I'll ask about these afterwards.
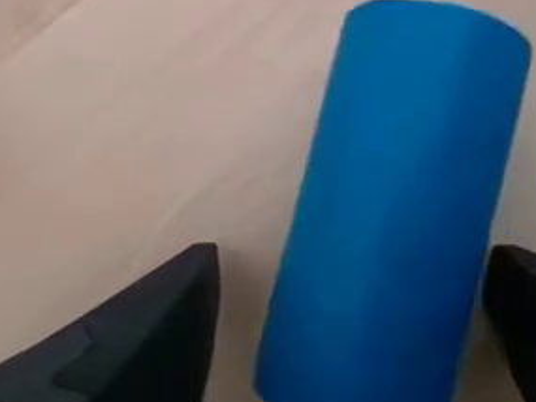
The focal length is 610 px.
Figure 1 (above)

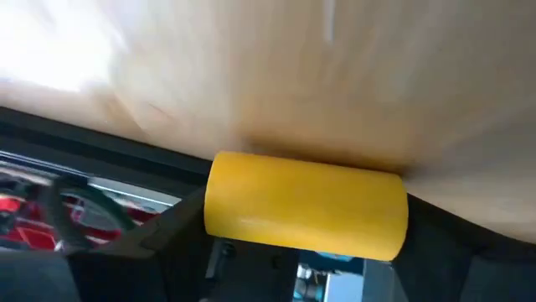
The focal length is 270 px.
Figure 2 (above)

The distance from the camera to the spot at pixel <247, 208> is 7.8 cm.
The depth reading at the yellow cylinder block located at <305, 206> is 7.6 cm.
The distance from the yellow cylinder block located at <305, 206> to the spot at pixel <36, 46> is 8.4 cm.
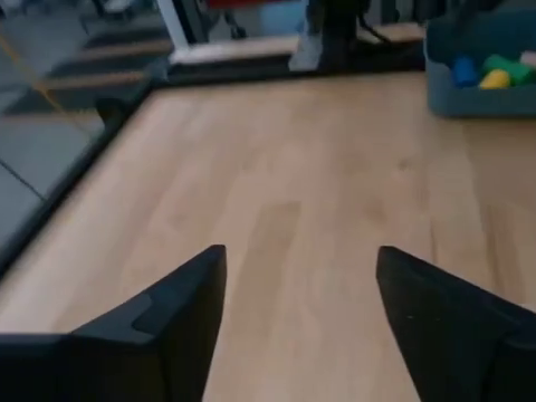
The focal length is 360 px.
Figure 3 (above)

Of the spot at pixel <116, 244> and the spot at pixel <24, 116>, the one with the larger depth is the spot at pixel <24, 116>.
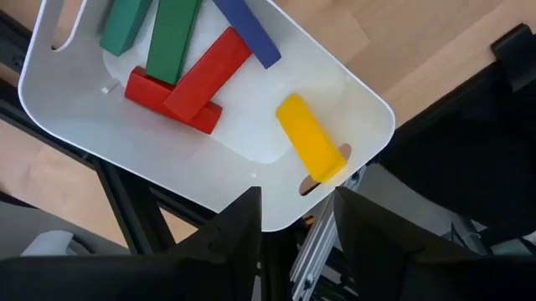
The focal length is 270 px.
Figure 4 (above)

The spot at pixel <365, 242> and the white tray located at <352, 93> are 17.5 cm apart.
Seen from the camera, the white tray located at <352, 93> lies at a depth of 22.6 cm.
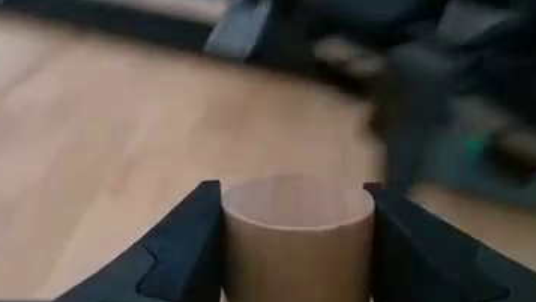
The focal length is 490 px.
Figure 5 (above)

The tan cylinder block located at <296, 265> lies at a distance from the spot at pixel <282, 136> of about 37.6 cm.
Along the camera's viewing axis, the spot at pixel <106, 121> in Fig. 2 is 11.3 cm out.
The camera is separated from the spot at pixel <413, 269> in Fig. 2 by 8.0 cm.
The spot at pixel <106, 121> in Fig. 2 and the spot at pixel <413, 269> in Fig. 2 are 12.5 cm apart.
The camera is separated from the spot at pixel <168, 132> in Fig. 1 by 11.5 cm.
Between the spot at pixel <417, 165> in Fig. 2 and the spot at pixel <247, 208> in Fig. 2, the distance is 5.3 cm.
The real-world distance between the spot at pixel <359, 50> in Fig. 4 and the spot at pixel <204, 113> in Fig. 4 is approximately 13.8 cm.
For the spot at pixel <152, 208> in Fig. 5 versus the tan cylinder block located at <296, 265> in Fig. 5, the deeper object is the spot at pixel <152, 208> in Fig. 5.
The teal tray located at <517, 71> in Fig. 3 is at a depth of 46.9 cm.
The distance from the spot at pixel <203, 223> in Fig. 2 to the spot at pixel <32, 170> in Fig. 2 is 11.1 cm.
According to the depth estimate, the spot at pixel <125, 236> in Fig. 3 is 45.1 cm from the camera.
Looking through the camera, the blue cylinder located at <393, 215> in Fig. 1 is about 8.3 cm away.
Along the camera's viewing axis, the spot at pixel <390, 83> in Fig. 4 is 23.8 cm out.
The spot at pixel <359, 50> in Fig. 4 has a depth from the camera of 22.1 cm.
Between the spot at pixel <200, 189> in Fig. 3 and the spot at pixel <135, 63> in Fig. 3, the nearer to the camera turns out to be the spot at pixel <200, 189> in Fig. 3.
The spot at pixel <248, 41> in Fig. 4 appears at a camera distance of 18.4 cm.
